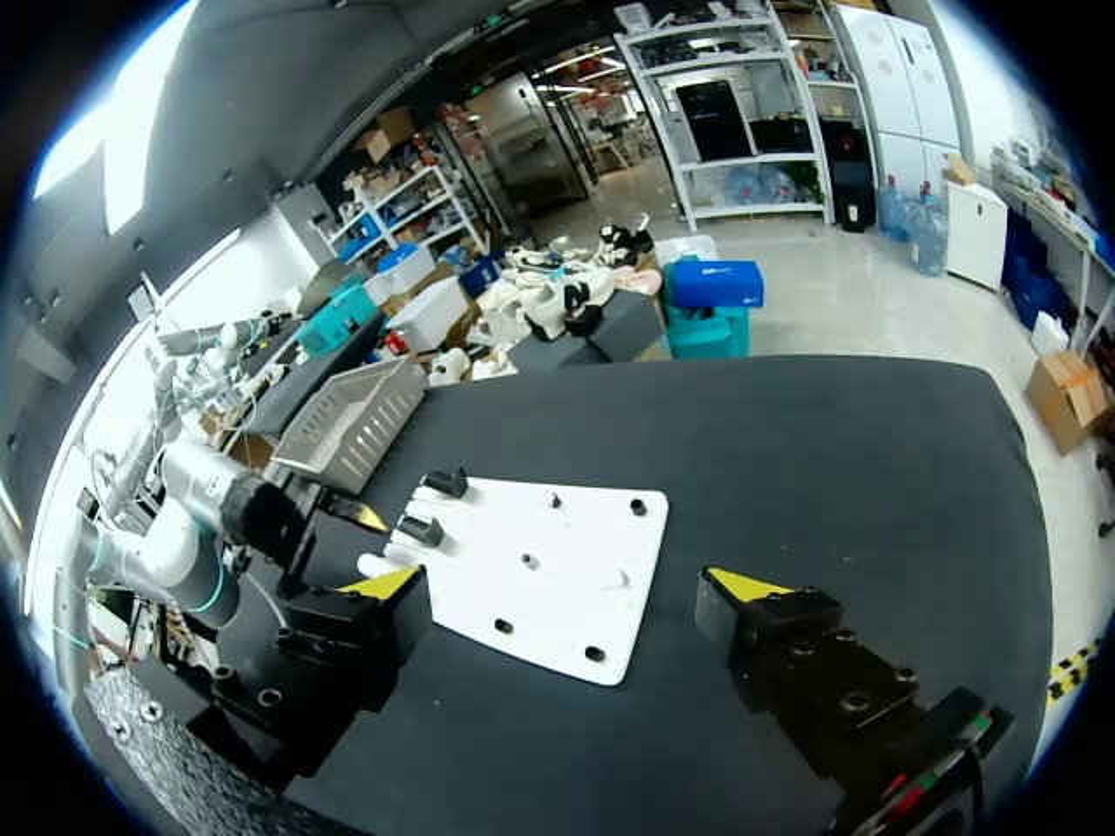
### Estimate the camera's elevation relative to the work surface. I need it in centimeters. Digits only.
26.5

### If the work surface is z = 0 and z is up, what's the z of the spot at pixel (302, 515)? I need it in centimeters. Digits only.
11.2

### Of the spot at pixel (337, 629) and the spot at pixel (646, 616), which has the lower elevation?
spot at pixel (646, 616)

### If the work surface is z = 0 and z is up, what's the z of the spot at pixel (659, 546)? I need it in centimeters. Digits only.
0.0

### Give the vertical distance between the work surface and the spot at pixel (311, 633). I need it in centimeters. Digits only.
22.0

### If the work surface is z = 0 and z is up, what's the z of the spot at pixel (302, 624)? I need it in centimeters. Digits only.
22.2

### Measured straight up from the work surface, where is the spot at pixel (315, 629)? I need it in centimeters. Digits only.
22.0

